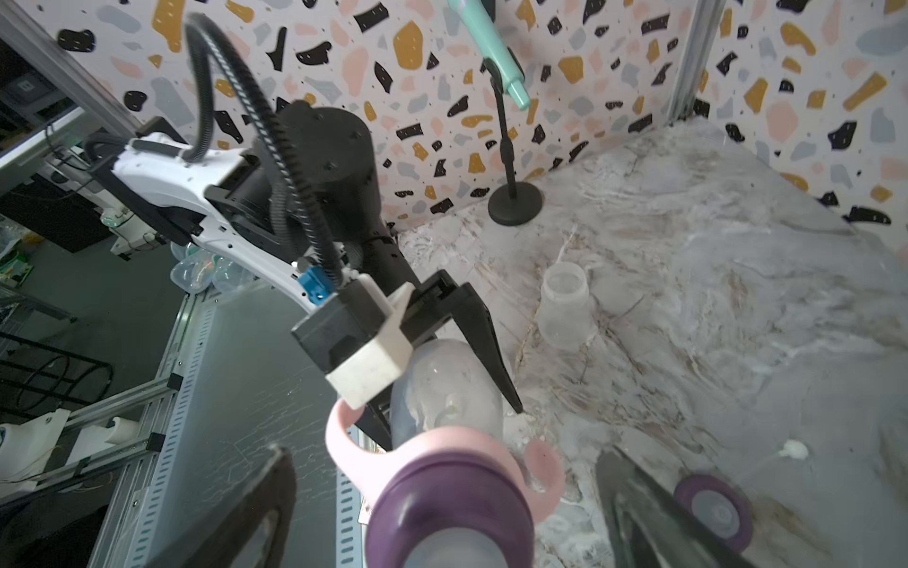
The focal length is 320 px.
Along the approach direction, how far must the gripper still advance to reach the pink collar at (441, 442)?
Roughly 1.0 in ahead of the tips.
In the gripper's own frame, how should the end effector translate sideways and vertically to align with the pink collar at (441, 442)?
You'd move 0.1 in left and 0.9 in down.
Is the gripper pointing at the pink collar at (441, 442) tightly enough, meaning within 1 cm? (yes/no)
No
